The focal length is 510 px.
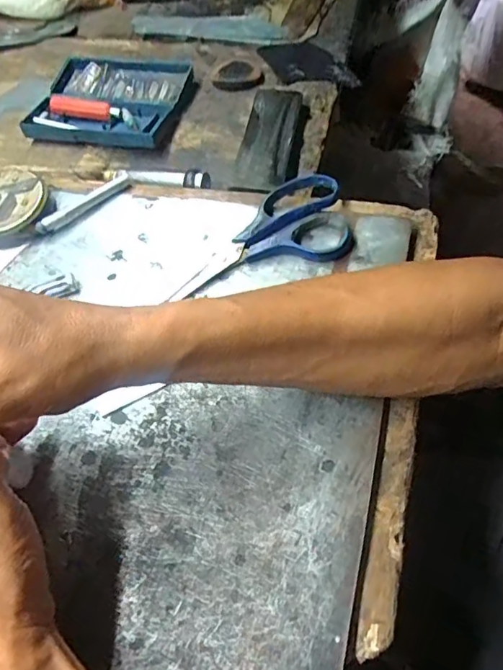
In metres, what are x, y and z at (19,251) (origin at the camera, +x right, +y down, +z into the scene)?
(-0.202, -0.073, 0.448)

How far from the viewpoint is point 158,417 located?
356mm

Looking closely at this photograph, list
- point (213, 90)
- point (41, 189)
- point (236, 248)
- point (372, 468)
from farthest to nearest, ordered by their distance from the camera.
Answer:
1. point (213, 90)
2. point (41, 189)
3. point (236, 248)
4. point (372, 468)

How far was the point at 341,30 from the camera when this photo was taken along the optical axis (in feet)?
2.097

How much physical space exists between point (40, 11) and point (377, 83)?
1.778 ft

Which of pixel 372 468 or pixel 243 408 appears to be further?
pixel 243 408

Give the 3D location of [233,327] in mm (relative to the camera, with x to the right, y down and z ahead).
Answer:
(-9, -4, 260)

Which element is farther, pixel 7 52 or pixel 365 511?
pixel 7 52

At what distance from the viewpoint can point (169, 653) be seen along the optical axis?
28.6cm

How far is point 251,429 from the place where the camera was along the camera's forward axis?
1.122 ft

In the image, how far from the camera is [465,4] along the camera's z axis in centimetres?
233.2

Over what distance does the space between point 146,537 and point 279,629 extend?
0.095 metres

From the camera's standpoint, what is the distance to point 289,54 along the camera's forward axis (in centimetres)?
60.4

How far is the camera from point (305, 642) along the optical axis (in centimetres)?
27.8

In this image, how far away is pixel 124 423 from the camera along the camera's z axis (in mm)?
357

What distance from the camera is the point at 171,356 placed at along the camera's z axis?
25.4 centimetres

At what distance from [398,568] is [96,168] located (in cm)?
45.2

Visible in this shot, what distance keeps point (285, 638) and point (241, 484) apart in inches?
3.47

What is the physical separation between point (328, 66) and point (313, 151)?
140mm

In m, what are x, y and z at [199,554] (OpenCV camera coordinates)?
(-0.031, 0.132, 0.309)

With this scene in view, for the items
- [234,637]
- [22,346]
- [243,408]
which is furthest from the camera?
[243,408]
